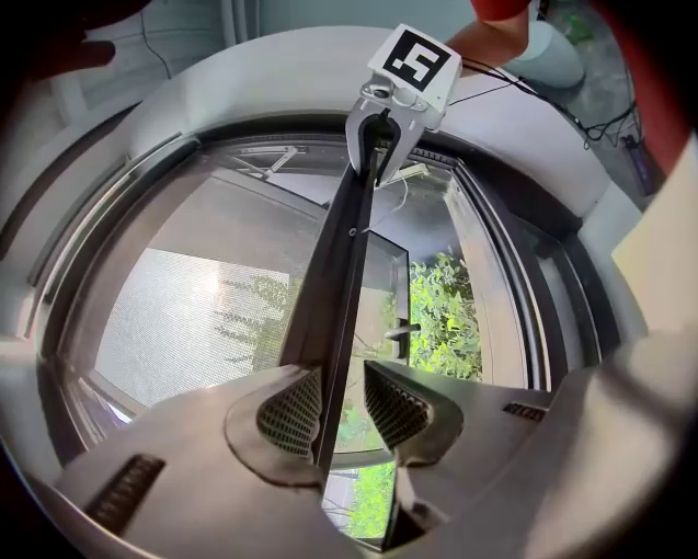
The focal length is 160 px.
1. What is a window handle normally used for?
It is used to open, close and latch a window.
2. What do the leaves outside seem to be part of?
A leafy plant or tree.
3. Okay, the spot at column 445, row 180 versus the spot at column 296, row 203: which one's closer to the camera?
The spot at column 445, row 180
4. Who's farther from the camera here, the spot at column 385, row 218 or the bar at column 340, row 285?
The spot at column 385, row 218
5. Camera-wise, the spot at column 438, row 230 or the spot at column 458, row 303, which is closer?
The spot at column 458, row 303
6. So how far is the spot at column 376, row 183 from the bar at column 340, row 285?
18.1 centimetres
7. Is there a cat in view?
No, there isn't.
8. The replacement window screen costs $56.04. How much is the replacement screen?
$56.04
